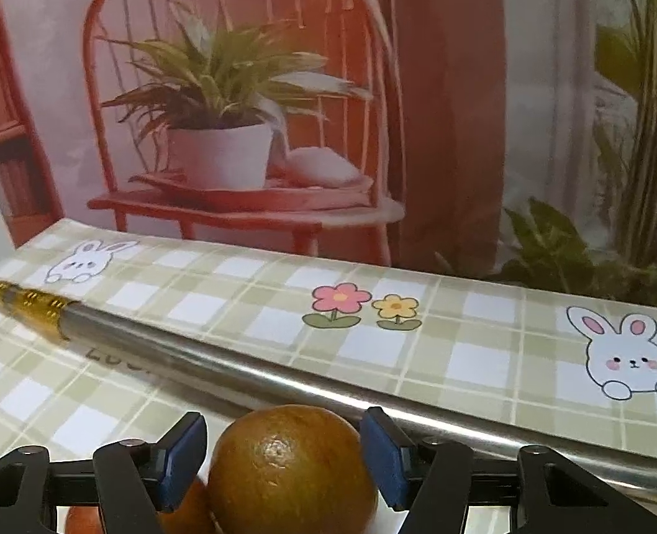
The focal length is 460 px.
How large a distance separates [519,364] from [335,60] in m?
0.350

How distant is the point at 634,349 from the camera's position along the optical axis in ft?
0.824

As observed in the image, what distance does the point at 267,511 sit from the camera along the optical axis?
13.2cm

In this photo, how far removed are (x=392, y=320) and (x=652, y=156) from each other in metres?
0.350

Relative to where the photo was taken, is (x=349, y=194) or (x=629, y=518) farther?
(x=349, y=194)

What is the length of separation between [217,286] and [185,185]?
0.944 feet

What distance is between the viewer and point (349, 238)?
56.0 centimetres

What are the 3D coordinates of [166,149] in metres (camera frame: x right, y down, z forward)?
(-0.208, -0.157, 0.567)

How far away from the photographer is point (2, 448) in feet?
0.706

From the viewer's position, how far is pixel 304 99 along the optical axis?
1.589 ft

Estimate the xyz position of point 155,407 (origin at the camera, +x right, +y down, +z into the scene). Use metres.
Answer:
(-0.098, 0.079, 0.243)

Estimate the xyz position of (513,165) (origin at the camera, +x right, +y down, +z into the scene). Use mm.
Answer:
(196, -109, 457)

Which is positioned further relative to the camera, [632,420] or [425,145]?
[425,145]

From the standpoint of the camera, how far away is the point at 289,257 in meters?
0.387

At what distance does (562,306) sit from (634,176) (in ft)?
0.757

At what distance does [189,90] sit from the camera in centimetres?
51.1

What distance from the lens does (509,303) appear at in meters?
0.305

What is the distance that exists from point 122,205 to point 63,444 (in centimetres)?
48.5

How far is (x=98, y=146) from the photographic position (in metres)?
0.590

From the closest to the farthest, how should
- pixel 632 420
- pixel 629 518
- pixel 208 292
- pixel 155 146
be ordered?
1. pixel 629 518
2. pixel 632 420
3. pixel 208 292
4. pixel 155 146

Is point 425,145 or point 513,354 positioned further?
point 425,145

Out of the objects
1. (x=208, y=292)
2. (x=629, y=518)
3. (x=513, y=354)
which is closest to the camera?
(x=629, y=518)

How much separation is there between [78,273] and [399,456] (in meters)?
0.384
